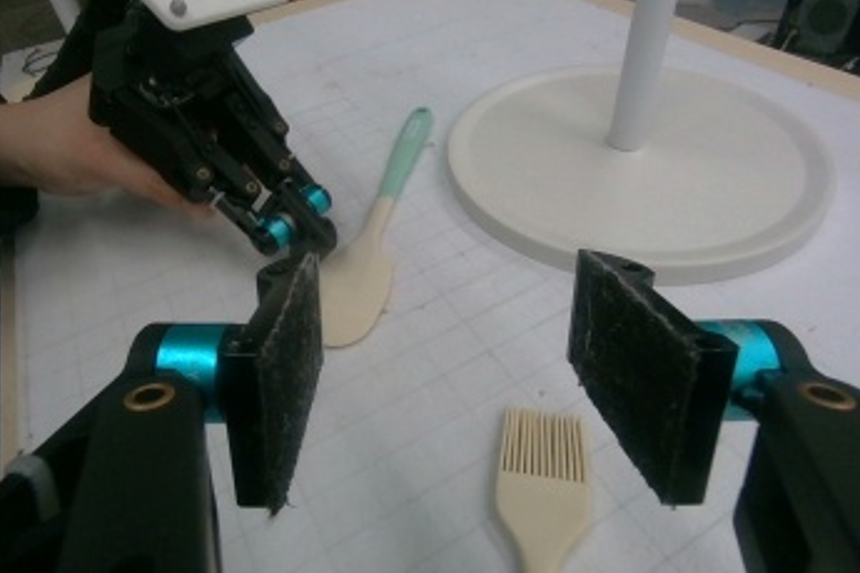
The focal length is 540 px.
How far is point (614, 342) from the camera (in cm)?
9.1
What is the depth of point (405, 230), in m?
0.30
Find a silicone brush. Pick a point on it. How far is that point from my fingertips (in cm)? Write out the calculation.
Where the fingertips would meet: pixel (435, 304), depth ≈ 11.2 cm
Silicone brush: pixel (542, 474), depth ≈ 18.7 cm
Forward = object depth - fingertip depth = 18.7 - 11.2 = 7.5 cm
Right of the fingertips ≈ 4.3 cm
Down from the fingertips ≈ 6.4 cm
Distance = √(forward² + right² + down²) = √(7.5² + 4.3² + 6.4²) = 10.8 cm
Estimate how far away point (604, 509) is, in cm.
18.3
